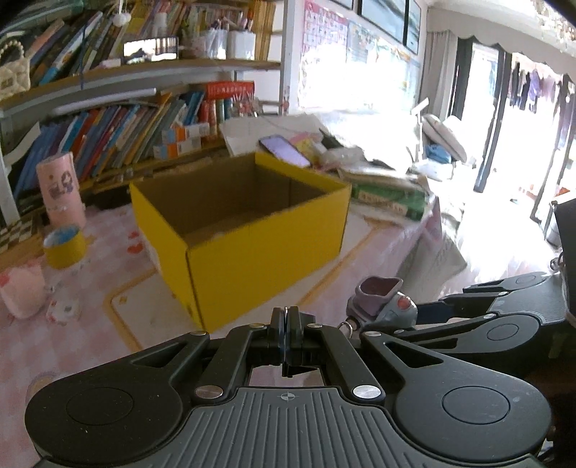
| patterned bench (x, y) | not in view |
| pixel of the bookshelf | (126, 126) |
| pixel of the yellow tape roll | (65, 247) |
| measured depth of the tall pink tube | 37 cm |
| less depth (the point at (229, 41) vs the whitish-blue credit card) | not in view |
